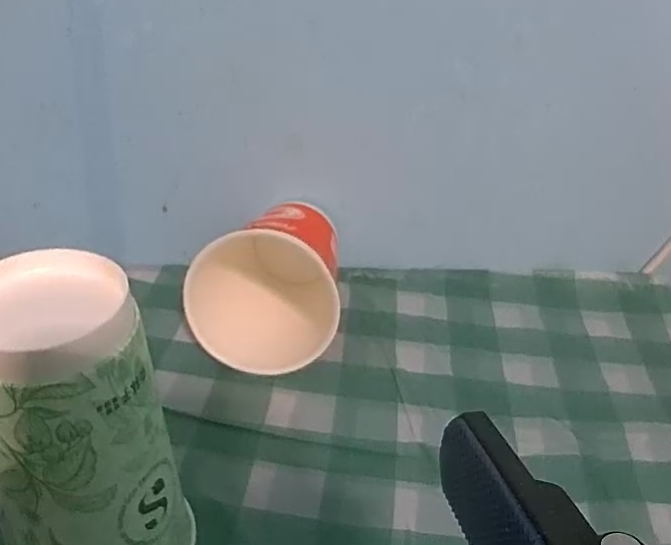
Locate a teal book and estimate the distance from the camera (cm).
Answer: I don't see the teal book anywhere in the frame.
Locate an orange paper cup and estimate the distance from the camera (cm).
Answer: (269, 302), 40.2 cm
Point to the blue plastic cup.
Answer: This photo doesn't show any blue plastic cup.
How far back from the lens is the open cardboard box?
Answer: I don't see an open cardboard box.
